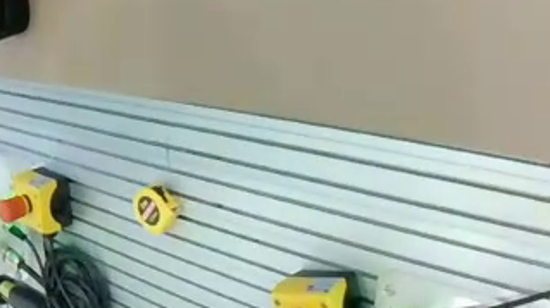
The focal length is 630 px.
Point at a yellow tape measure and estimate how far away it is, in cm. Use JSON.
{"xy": [156, 205], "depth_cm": 78.5}
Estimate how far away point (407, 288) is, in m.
0.59
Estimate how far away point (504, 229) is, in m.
0.50
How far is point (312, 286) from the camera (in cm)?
61.5
